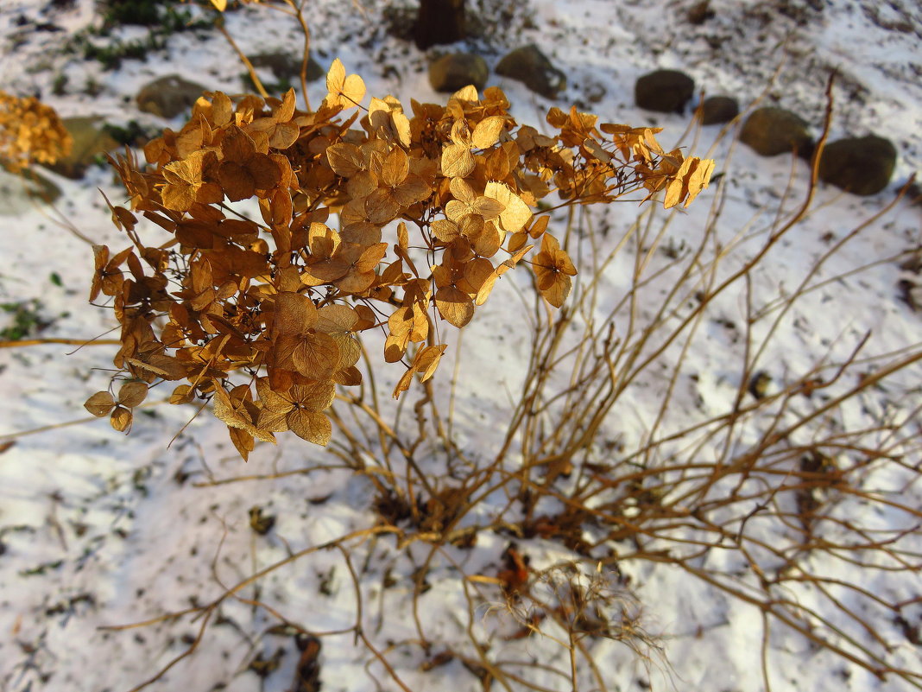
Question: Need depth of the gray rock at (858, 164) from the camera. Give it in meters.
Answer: Roughly 1.47 m from the viewpoint.

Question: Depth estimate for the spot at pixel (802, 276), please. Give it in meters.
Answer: Somewhere near 1.28 m.

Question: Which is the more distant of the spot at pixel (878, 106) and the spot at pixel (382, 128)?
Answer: The spot at pixel (878, 106) is further away.

